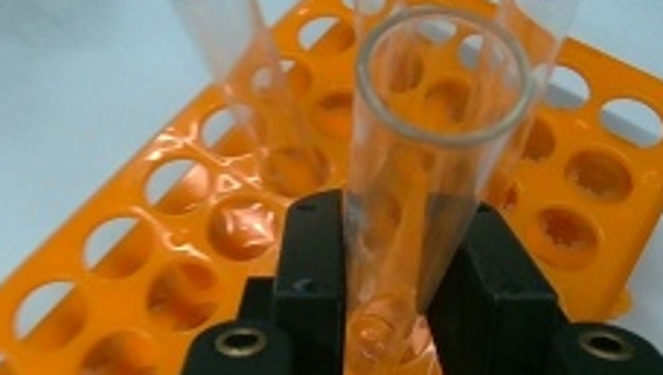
Question: The point at (519, 306) is how far from the camera?
[a] 0.071 meters
[b] 0.016 meters
[c] 0.033 meters
[d] 0.007 meters
Answer: a

Question: Depth check: is the point at (583, 85) in front of the orange rack at (146, 295) from the camera's point of view?
[a] Yes
[b] No
Answer: b

Question: Depth of the point at (568, 228) from the viewer?
[a] 0.076 meters
[b] 0.035 meters
[c] 0.164 meters
Answer: c

Question: How much distance lies between the point at (519, 306) and the orange rack at (146, 295), point to point?
[a] 0.062 meters
[b] 0.037 meters
[c] 0.104 meters
Answer: c

Question: Is it the case that the point at (335, 85) lies farther from the camera than the point at (167, 260)?
[a] No
[b] Yes
Answer: b

Question: What distance is the point at (135, 56) from the camera at?
[a] 0.533 meters
[b] 0.122 meters
[c] 0.255 meters
[d] 1.115 meters
Answer: c

Question: Give me the depth of the point at (303, 280).
[a] 0.076 meters
[b] 0.127 meters
Answer: a

